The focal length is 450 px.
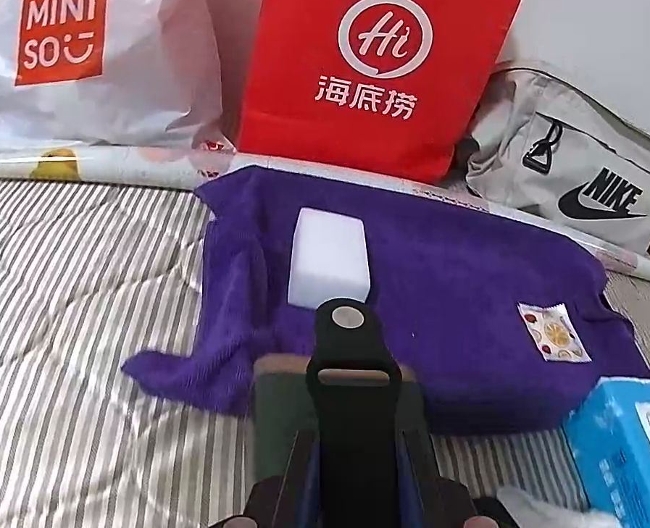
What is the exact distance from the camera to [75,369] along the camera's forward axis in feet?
0.757

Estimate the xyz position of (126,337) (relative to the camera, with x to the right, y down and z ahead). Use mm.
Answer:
(-125, 42, 257)

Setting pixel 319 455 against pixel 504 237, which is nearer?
pixel 319 455

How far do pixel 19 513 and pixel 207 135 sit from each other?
360 mm

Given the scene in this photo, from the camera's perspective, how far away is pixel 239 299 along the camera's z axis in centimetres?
24.9

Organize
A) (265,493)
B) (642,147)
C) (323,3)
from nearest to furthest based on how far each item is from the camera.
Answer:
(265,493) → (323,3) → (642,147)

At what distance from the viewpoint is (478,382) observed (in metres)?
0.245

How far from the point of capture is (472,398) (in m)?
0.238

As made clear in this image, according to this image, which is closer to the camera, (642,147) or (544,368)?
(544,368)

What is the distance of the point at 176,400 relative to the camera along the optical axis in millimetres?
233

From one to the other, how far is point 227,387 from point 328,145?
0.298 meters

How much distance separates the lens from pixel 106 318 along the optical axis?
10.37 inches

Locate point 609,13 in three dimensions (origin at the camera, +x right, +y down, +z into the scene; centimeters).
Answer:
(35.5, -34.9, 42.8)

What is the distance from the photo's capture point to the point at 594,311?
35.8 cm

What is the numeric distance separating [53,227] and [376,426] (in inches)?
12.41

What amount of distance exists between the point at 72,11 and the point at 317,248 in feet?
0.907

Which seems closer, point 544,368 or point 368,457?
point 368,457

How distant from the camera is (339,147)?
445 millimetres

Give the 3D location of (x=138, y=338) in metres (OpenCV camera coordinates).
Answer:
(-0.117, 0.043, 0.258)

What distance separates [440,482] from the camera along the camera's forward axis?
0.089 meters

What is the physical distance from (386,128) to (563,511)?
0.370 metres

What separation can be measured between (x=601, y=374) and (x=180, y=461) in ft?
1.101

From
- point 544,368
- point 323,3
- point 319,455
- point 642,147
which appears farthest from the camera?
point 642,147
